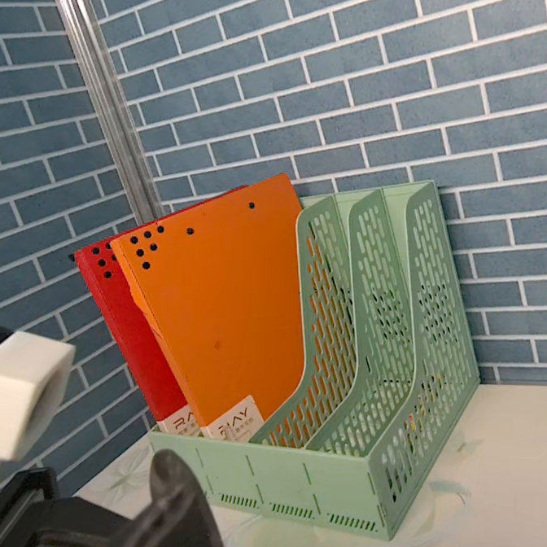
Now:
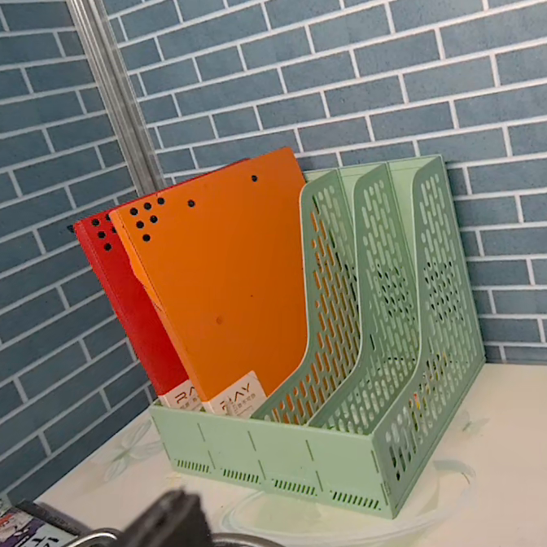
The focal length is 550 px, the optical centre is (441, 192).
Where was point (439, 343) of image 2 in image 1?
[433, 365]
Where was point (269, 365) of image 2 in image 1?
[266, 389]
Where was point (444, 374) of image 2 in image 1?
[438, 396]
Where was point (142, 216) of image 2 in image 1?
[142, 244]
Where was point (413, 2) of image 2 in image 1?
[405, 34]
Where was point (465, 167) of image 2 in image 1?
[457, 192]
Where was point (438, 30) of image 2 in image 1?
[429, 60]
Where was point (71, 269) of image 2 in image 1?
[70, 296]
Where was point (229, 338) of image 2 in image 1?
[227, 363]
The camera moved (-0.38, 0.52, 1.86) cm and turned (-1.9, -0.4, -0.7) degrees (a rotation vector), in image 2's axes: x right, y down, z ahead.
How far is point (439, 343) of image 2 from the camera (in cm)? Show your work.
Same point in image 1: (433, 365)
Lens distortion: small, but non-square pixels can throw off triangulation
Depth by eye ~ 65.9 cm
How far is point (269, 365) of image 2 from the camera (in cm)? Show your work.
Same point in image 1: (266, 389)
Lens distortion: small, but non-square pixels can throw off triangulation
Depth by eye ~ 68.1 cm
